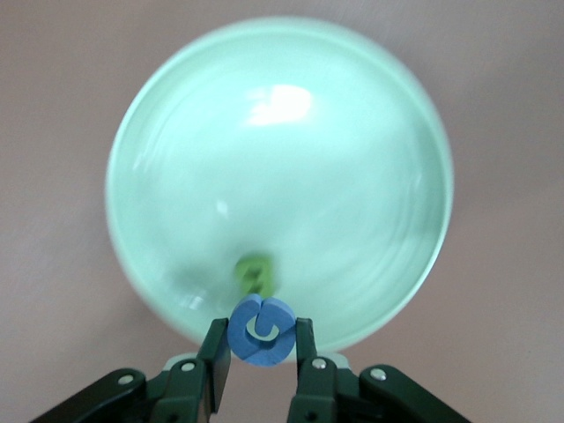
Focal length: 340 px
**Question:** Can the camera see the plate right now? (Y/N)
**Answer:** Y

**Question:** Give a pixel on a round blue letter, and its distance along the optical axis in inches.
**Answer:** <261, 331>, 5.9 in

